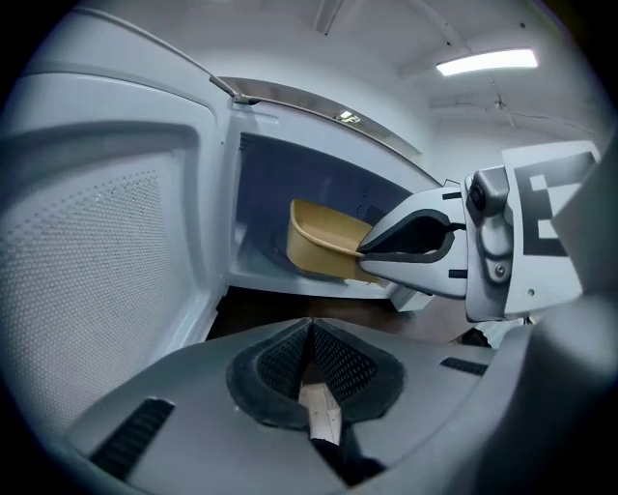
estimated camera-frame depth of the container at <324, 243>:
14 centimeters
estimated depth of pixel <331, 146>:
12 centimeters
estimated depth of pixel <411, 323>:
28 centimeters
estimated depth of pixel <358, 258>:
15 centimeters
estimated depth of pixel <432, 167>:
228 centimeters
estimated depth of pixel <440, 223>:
10 centimeters
